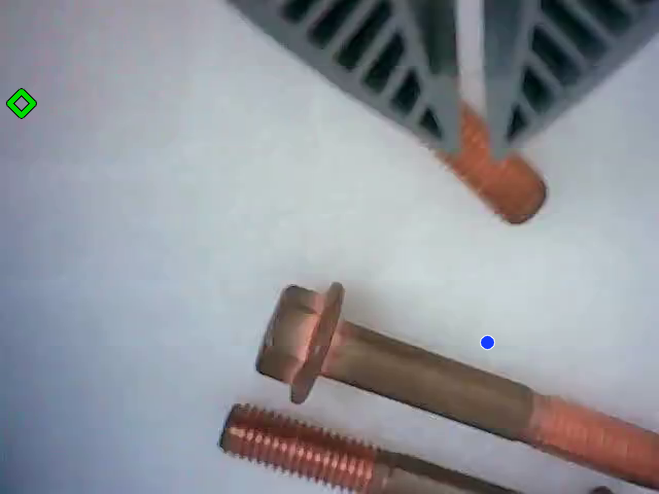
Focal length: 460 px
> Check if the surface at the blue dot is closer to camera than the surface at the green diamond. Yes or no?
Yes.
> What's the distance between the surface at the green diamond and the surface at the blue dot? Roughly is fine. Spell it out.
Two hundred nine millimetres.
